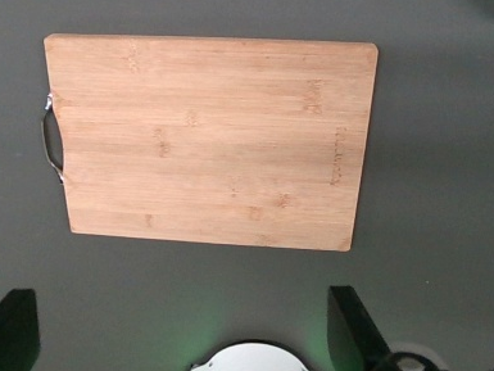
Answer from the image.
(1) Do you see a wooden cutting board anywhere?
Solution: Yes.
